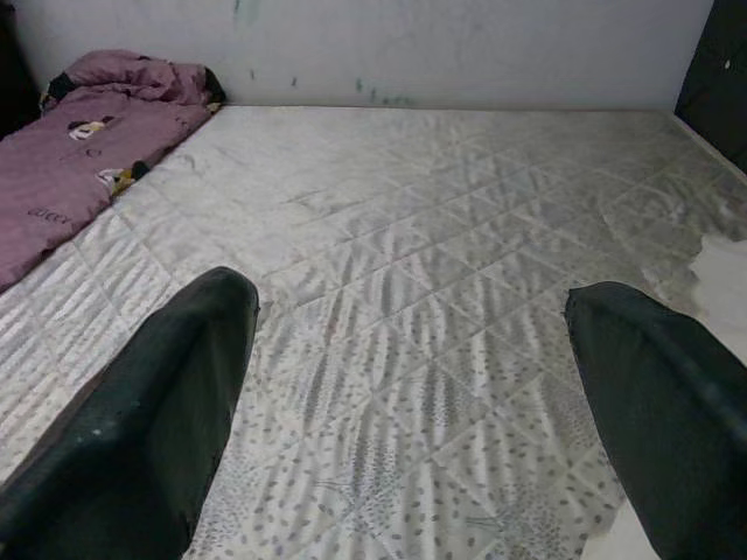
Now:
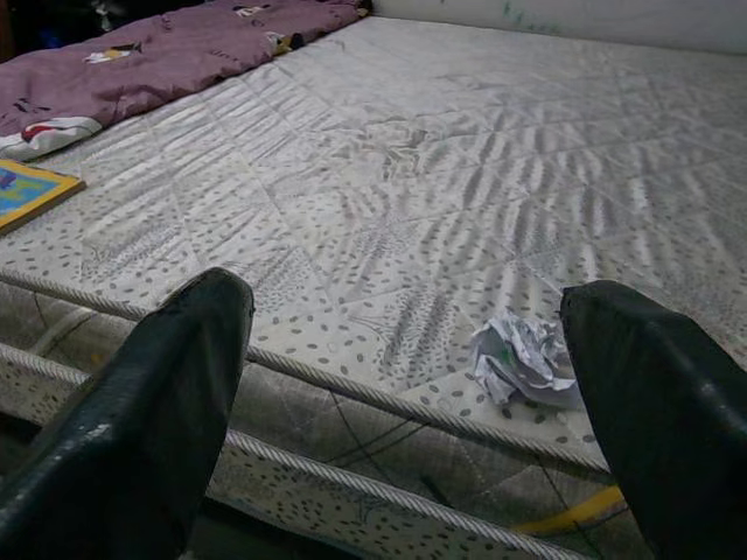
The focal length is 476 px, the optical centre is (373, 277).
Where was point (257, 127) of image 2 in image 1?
[86, 335]
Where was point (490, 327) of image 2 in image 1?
out of view
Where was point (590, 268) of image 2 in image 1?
[426, 507]
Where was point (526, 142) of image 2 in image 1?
[374, 300]
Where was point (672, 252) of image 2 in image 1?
[508, 454]
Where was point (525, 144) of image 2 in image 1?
[372, 303]
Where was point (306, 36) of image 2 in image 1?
[149, 161]
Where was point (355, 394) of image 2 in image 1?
out of view
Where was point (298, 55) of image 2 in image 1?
[142, 188]
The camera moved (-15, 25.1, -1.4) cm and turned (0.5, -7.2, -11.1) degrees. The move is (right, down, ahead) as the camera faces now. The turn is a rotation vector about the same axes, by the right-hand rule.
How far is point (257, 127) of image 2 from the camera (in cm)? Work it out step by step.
Same point in image 1: (86, 335)
Lens distortion: small
With the camera's turn undone = (86, 335) rotated by (-0.5, 7.2, 11.1) degrees = (156, 288)
Parallax in y = 288 − 127 = 161 px
Pixels from centre = 288 − 277 = 11 px
Depth = (focal length × move down − pixels from centre × move ahead) / parallax = (476 × 25.1 − 11 × (-1.4)) / 161 = (11947.6 − (-15.4)) / 161 = 11963 / 161 = 74.3 cm
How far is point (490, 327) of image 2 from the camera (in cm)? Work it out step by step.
Same point in image 1: out of view, so can't triangulate
Depth ≈ 34.5 cm
